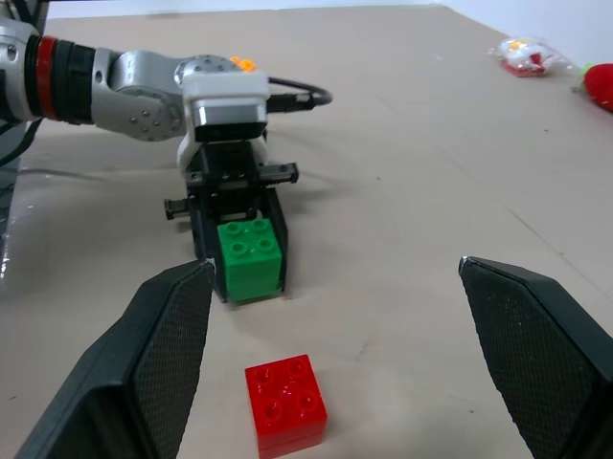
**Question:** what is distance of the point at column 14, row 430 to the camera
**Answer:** 17.6 cm

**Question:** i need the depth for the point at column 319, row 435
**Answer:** 17.0 cm

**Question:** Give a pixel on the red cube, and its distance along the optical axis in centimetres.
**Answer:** column 284, row 404, 15.9 cm

